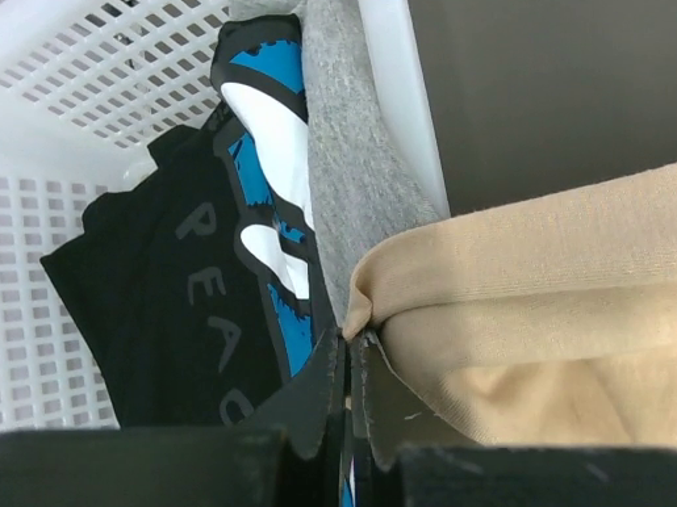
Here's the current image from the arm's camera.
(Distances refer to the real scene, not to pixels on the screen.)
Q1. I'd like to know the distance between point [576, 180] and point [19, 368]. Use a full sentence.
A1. distance from point [576, 180] to point [19, 368] is roughly 29.1 cm

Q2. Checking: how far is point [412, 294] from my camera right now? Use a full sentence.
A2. The camera's distance to point [412, 294] comes out to 14.1 cm.

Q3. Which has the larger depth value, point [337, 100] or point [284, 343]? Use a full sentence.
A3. As for point [337, 100] and point [284, 343], the farther away is point [284, 343].

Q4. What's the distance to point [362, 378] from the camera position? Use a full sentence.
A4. Relative to the camera, point [362, 378] sits at a depth of 10.1 cm.

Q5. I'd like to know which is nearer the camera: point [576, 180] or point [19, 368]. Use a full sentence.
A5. Comparing point [576, 180] with point [19, 368], the nearer to the camera is point [576, 180].

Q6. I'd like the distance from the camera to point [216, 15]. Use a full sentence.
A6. Seen from the camera, point [216, 15] lies at a depth of 22.7 cm.

